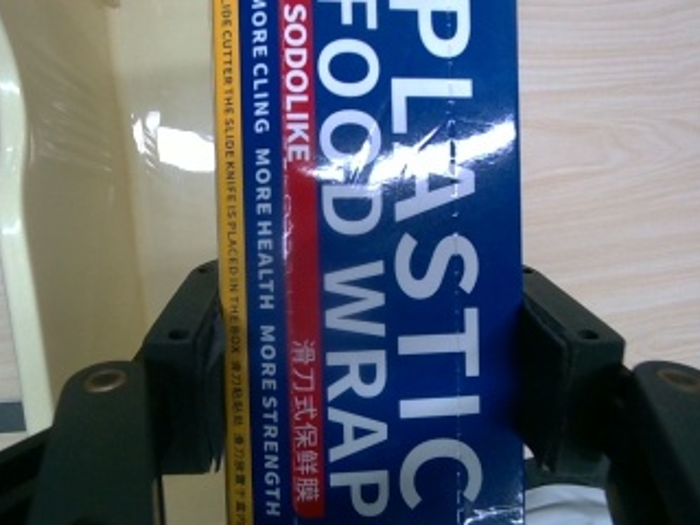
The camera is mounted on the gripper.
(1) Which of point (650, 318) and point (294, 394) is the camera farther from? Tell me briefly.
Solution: Point (650, 318) sits farther back.
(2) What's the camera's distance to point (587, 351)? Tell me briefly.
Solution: Approximately 7.4 cm.
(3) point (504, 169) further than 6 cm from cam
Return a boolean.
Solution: True
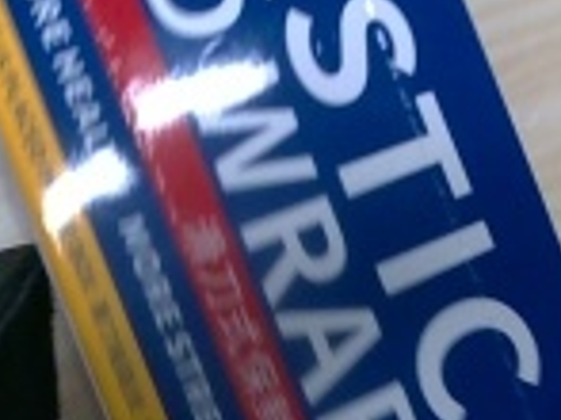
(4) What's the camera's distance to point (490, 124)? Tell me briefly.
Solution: Approximately 10.9 cm.
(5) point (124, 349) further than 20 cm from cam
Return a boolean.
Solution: False
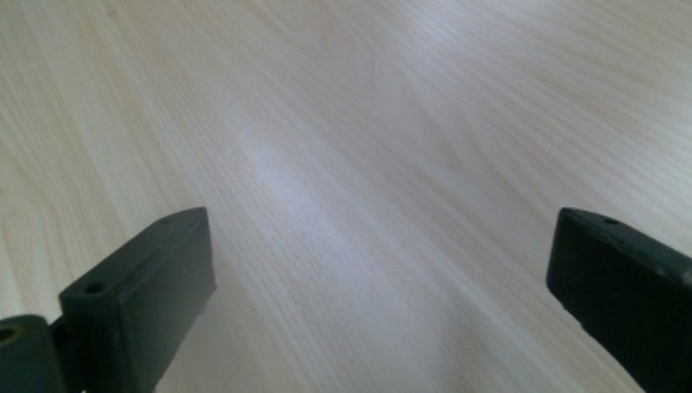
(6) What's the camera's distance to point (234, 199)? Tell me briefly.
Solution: Approximately 15.1 cm.
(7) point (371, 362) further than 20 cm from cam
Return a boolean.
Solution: False
